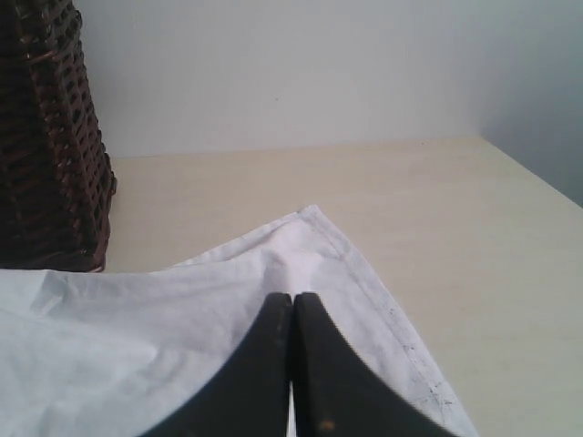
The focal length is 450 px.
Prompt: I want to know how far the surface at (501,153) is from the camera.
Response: 687 millimeters

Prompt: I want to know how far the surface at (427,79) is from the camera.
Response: 674 millimeters

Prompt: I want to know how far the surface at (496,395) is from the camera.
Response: 318 millimeters

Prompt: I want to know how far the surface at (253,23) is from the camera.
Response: 599 millimeters

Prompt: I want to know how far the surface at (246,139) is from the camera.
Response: 688 millimeters

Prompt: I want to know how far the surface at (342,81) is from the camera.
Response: 659 millimeters

